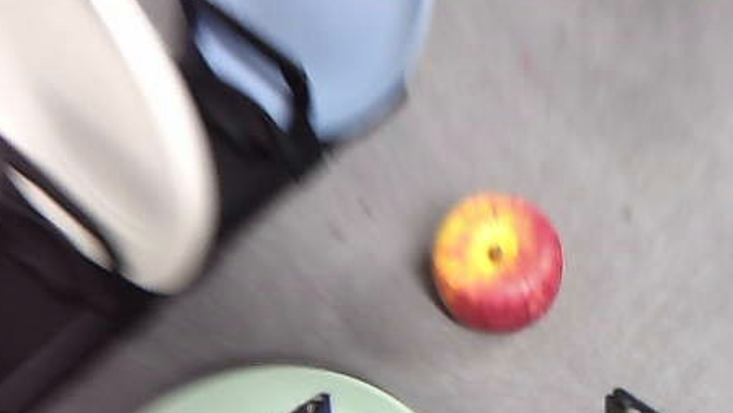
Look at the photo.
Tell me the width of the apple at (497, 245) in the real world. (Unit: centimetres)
approximately 6.7 cm

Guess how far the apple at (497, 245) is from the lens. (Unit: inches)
approximately 15.0 in

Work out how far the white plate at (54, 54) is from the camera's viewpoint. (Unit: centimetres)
approximately 37.1 cm

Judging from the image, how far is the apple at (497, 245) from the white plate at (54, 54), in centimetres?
approximately 24.0 cm

